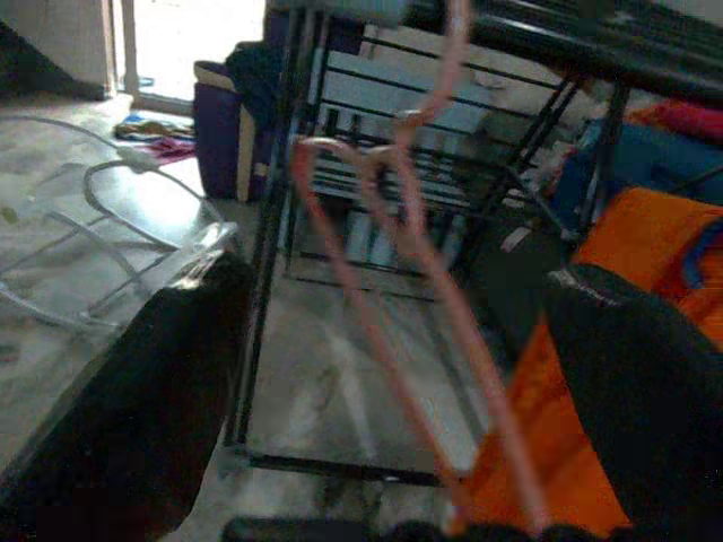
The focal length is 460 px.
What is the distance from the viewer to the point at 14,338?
0.936 metres

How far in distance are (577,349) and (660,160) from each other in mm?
968

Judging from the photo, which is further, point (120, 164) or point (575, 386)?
point (120, 164)

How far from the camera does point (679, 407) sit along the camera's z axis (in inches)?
2.49

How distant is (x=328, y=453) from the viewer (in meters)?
0.893

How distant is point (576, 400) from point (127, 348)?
0.081 meters

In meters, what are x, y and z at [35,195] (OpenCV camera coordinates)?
(-0.973, -0.212, 1.350)

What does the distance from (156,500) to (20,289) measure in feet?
4.055

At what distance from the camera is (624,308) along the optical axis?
0.075 meters

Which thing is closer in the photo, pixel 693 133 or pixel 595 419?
pixel 595 419

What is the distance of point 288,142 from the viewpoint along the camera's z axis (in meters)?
0.685

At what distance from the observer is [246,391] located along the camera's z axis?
0.776 metres

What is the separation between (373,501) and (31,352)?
74.2 cm

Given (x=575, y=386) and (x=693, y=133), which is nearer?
(x=575, y=386)

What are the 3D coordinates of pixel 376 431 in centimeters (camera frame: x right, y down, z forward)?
(3.0, 34.7, 95.9)

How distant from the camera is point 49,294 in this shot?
105.0cm

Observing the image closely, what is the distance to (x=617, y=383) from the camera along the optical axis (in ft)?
0.246
